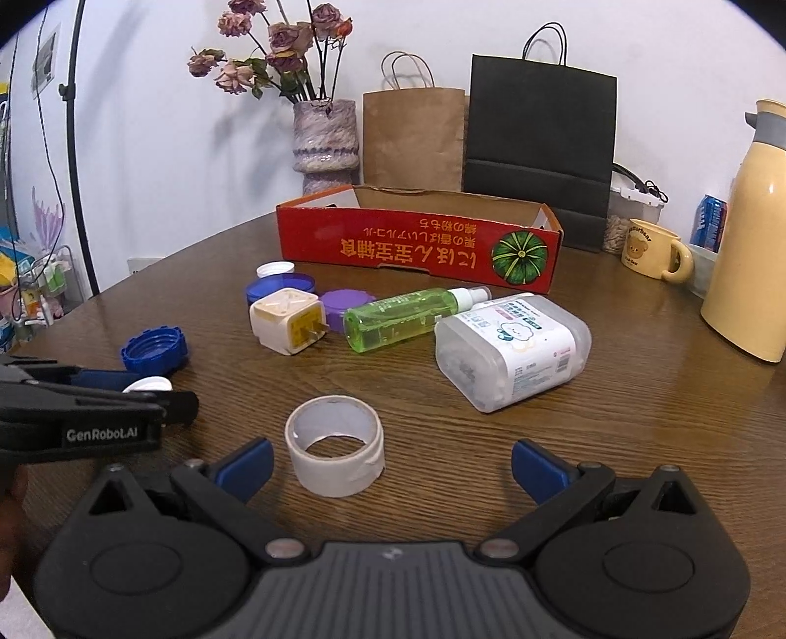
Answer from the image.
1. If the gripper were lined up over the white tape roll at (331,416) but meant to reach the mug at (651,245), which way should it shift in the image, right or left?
Right.
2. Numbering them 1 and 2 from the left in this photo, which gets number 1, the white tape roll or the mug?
The white tape roll.
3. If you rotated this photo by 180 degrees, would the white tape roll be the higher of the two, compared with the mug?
Yes.
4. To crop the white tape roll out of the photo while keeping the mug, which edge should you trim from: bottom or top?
Bottom.
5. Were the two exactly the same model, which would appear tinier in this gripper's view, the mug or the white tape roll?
The mug.
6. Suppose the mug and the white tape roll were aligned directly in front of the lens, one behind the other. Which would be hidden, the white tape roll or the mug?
The mug.
